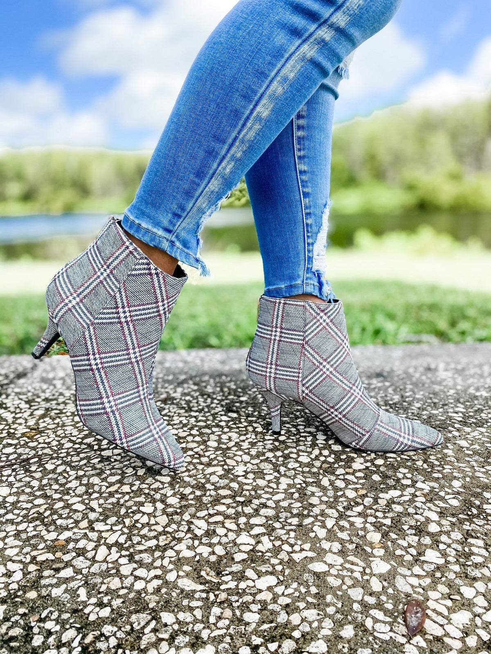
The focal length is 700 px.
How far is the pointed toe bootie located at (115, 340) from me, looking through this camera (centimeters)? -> 78.4cm
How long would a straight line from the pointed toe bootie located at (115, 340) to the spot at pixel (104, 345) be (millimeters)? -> 13mm
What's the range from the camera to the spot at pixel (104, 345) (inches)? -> 30.9in
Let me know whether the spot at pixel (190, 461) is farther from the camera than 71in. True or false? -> false
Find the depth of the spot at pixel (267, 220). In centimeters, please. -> 86.8cm
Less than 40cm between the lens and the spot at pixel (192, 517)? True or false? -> false
